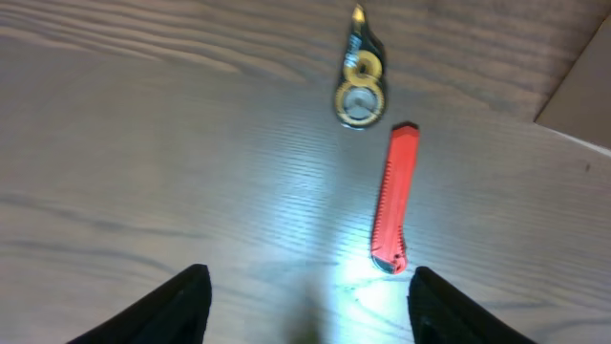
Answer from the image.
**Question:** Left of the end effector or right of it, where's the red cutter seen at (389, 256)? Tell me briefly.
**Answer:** I'd say right.

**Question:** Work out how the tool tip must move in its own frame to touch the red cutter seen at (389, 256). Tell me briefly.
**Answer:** Go 8.1 cm right, 13.7 cm down and 16.8 cm forward.

